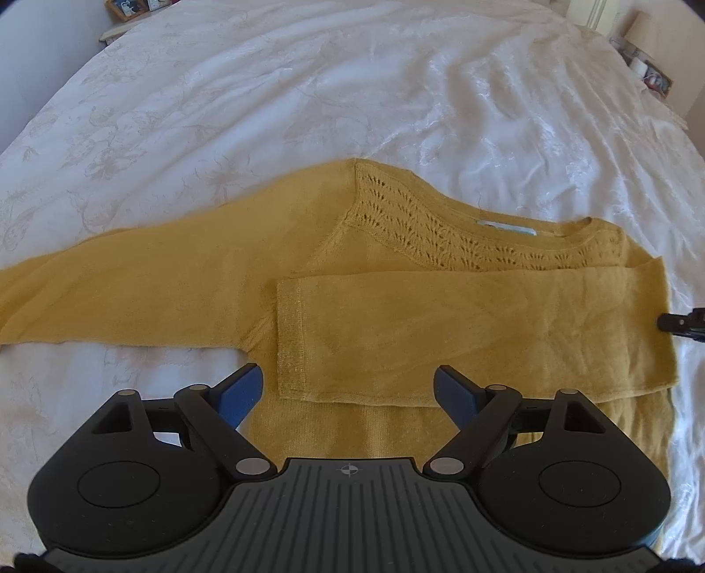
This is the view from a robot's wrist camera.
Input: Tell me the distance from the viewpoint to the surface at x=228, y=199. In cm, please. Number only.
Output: 26.2
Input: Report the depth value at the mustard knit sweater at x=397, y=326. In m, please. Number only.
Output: 0.221
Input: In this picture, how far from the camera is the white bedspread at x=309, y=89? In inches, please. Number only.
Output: 13.4
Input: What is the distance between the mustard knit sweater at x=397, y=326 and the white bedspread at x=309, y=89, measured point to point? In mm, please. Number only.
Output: 307
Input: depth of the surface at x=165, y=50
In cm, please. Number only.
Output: 39.9
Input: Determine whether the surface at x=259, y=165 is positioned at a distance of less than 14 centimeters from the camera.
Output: No.
